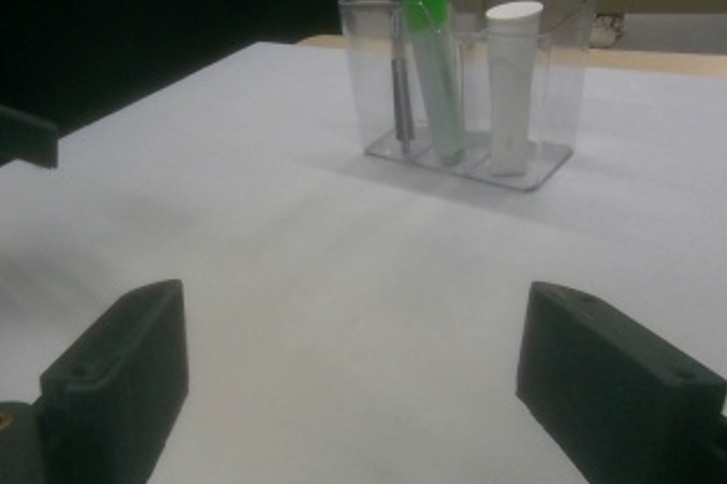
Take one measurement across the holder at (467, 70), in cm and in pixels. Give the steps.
Physical span ≈ 13.2 cm
Edge pixels: (355, 94), (581, 94)
Span in the image = 581 - 355 = 226 px
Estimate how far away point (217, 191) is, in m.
0.362
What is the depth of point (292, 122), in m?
0.432
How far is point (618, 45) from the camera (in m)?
2.081
